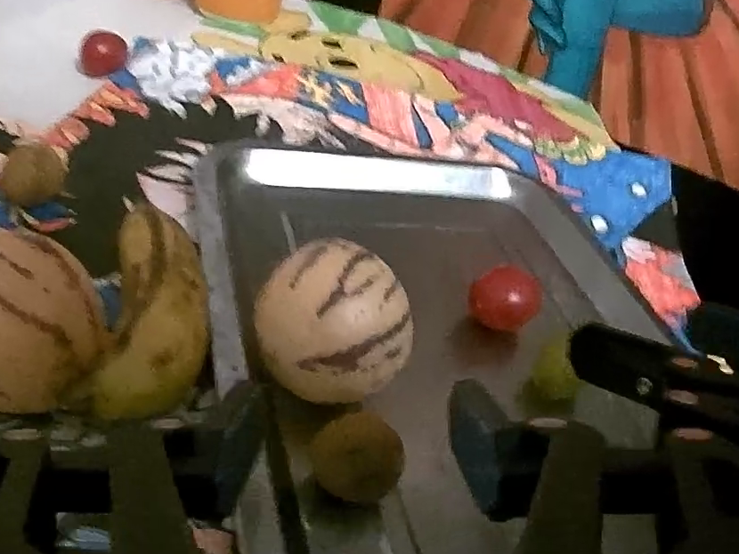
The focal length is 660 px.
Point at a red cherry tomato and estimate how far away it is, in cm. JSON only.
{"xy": [506, 299], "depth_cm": 26.7}
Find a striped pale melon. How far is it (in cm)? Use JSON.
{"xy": [332, 323], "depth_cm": 19.6}
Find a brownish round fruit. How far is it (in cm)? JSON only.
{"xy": [357, 455], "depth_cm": 18.1}
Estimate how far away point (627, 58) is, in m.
0.812
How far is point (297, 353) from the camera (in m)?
0.198
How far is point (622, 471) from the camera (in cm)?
8.7
